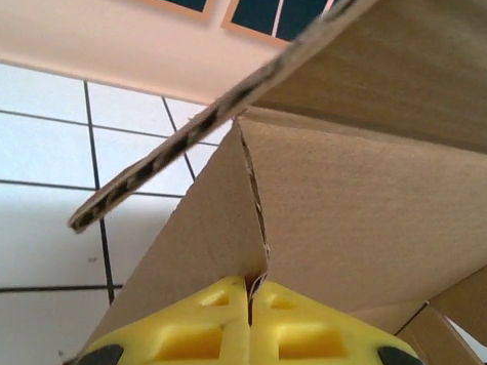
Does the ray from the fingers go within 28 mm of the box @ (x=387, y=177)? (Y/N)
N
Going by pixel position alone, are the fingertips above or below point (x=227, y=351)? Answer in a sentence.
In the image, the fingertips are above point (x=227, y=351).
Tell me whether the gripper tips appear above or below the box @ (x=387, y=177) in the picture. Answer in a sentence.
The gripper tips appear below the box @ (x=387, y=177) in the picture.
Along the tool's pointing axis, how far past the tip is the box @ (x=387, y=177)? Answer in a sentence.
The fingertips would draw even with the box @ (x=387, y=177) after a forward move of 6 cm.
